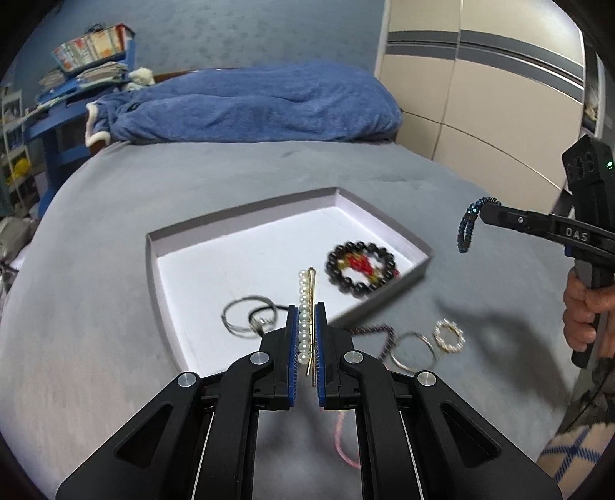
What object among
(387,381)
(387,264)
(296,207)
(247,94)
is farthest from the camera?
(247,94)

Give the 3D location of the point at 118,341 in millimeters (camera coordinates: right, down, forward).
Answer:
(-175, 81, 156)

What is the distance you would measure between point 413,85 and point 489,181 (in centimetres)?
93.3

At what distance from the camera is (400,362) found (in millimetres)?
183

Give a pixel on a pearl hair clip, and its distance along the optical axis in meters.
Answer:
[305, 307], 0.122 meters

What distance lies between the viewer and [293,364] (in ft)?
0.26

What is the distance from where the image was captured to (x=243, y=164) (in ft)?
1.75

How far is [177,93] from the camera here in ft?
2.65

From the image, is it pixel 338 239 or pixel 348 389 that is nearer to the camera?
pixel 348 389

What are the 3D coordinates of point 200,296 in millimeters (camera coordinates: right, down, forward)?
(-107, 42, 215)

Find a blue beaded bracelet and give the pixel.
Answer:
(467, 226)

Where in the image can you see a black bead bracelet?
[361, 266]

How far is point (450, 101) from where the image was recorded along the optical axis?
42.86 inches

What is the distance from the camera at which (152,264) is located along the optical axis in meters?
0.21

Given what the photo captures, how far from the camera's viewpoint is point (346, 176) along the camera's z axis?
21.41 inches

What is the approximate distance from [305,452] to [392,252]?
0.852 ft

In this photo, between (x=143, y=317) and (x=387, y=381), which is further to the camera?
(x=143, y=317)

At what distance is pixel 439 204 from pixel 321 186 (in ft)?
0.94

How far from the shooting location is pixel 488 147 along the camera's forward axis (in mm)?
961

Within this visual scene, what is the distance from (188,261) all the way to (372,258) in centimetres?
22.4
